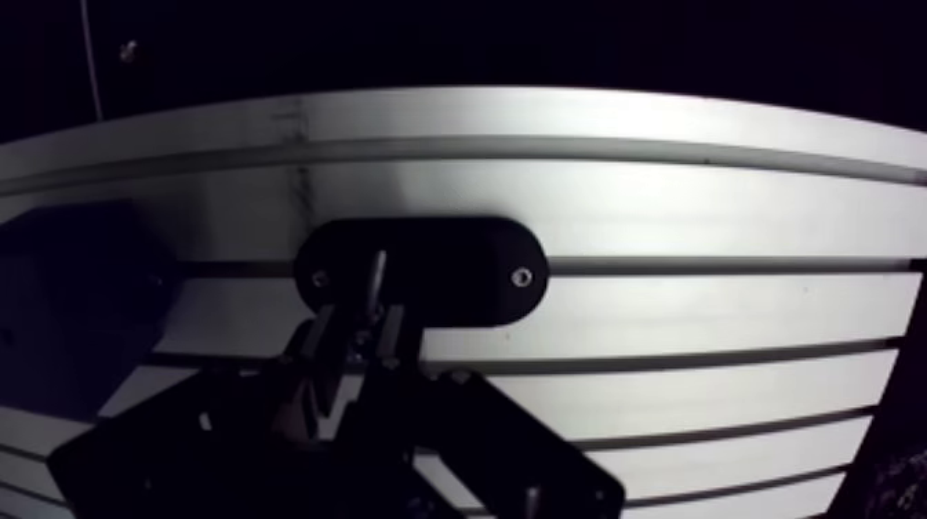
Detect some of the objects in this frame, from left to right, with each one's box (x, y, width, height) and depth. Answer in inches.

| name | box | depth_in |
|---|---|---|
| dark blue box | [0, 200, 181, 221] | 7.0 |
| black oval plate | [294, 217, 255, 110] | 8.2 |

